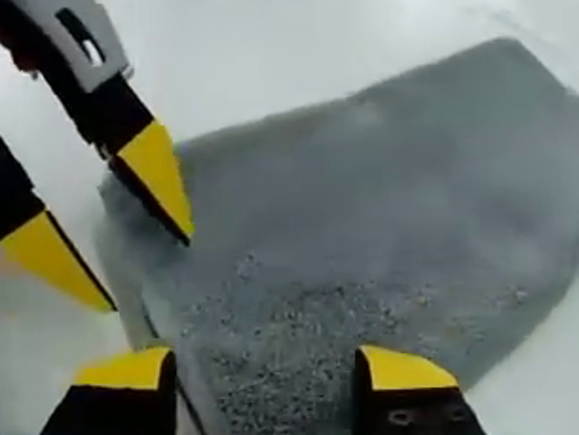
I need to know: is the spot at [483, 145] nearer the camera than the spot at [490, 293] is? Return a boolean. false
Along the camera's depth axis, how much farther is the spot at [460, 88] than the spot at [232, 358]? 4.9 inches
Does the spot at [262, 209] lie farther from the camera than the spot at [84, 14]? Return a boolean. true
Estimate the camera's range to the spot at [386, 301]. 6.7 inches
What's the straight distance from the spot at [490, 293] over to the spot at [262, 209]? 4.7 inches
